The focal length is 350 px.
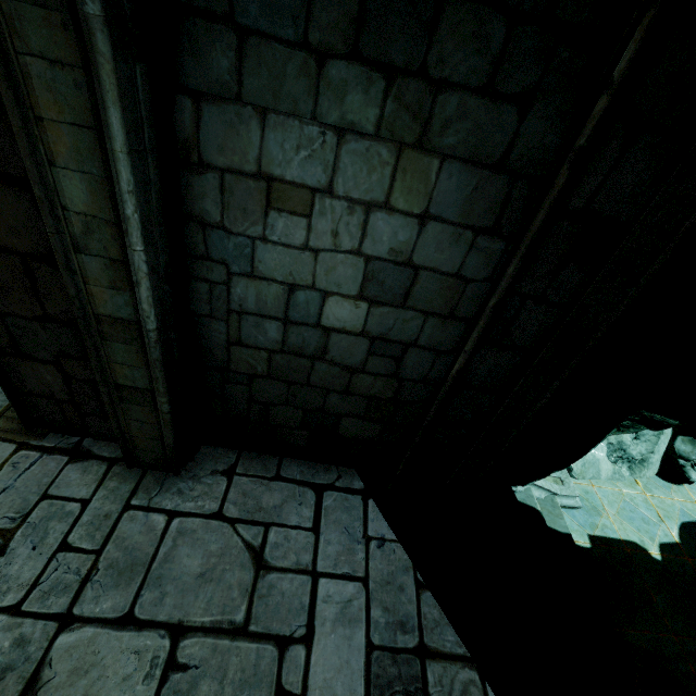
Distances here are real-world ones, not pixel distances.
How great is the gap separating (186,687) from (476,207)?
12.1 feet

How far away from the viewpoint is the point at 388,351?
9.34 feet

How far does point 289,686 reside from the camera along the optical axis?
8.12 ft

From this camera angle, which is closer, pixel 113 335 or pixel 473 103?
pixel 473 103

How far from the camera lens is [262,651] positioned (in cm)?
259

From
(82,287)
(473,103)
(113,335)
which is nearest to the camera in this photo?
(473,103)

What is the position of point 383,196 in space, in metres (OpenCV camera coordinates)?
(0.21, -0.92, 2.12)

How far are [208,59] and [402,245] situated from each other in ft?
4.67

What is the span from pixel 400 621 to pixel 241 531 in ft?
5.14

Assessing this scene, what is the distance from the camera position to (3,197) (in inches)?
81.5

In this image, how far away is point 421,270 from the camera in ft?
7.87

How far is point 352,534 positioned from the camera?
338 centimetres

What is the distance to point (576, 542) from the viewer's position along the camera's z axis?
21.5 ft

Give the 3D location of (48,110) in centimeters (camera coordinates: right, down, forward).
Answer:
(-137, -109, 159)

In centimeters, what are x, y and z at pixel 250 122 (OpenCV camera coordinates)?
(-54, -124, 191)

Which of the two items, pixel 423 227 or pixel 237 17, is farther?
pixel 423 227

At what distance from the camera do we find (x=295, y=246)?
2.33 meters

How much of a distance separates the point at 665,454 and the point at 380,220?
33.5 feet

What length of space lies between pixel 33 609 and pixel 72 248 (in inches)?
102

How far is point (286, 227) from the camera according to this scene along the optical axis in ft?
7.39

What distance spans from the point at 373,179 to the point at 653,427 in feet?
17.6

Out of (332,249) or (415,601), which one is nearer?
(332,249)

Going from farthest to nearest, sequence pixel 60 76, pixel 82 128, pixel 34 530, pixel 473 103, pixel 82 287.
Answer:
pixel 34 530, pixel 82 287, pixel 473 103, pixel 82 128, pixel 60 76
